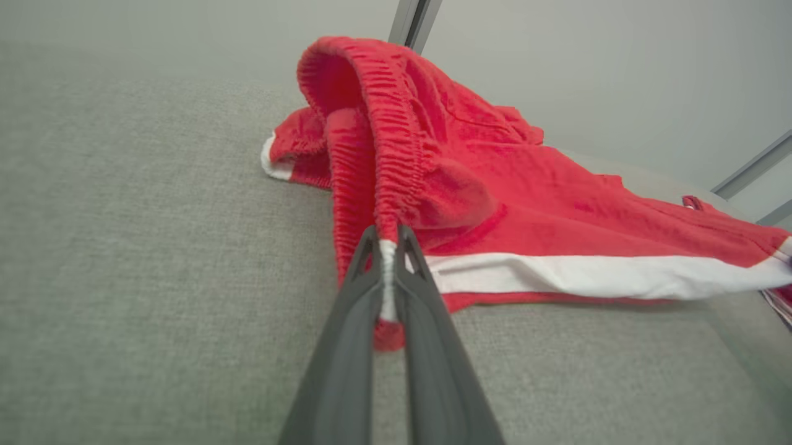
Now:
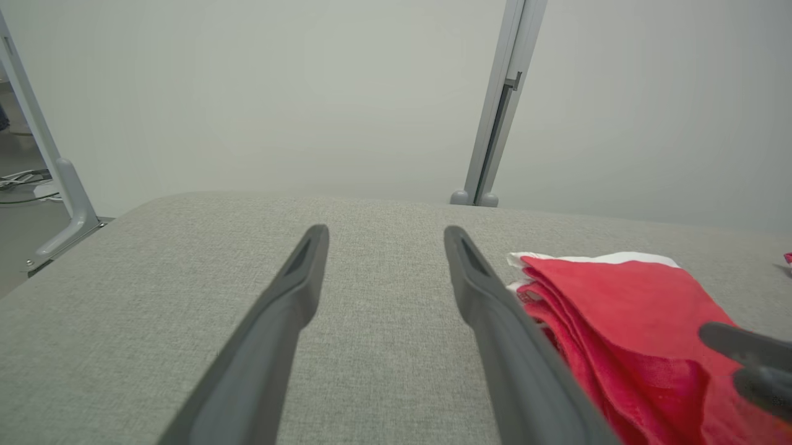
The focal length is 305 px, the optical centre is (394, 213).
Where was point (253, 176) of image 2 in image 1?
[70, 32]
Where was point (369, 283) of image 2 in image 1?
[143, 203]
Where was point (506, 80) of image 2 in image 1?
out of view
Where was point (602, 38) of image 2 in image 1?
out of view
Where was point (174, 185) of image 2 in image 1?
out of view
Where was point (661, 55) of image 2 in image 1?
out of view
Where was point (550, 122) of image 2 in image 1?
[482, 17]
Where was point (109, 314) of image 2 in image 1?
out of view
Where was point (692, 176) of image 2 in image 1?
[603, 110]
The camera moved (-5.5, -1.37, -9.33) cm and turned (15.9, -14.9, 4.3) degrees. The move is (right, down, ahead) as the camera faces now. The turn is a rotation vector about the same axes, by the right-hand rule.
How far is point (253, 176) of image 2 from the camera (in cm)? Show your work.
Same point in image 1: (70, 32)
Lens distortion: too large to triangulate
Depth by eye ≈ 71.8 cm
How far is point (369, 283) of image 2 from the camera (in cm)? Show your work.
Same point in image 1: (143, 203)
Lens distortion: small
With the camera's turn undone = (143, 203) rotated by (-15.9, 14.9, -4.3) degrees = (252, 299)
Parallax in x = 252 - 369 = -117 px
Pixels from centre = 252 - 394 = -142 px
Depth = (focal length * move right - pixels from centre * move ahead) / parallax = (305 * (-5.5) - (-142) * (-9.33)) / (-117) = (-1677.5 - 1324.86) / (-117) = -3002.36 / (-117) = 25.7 cm
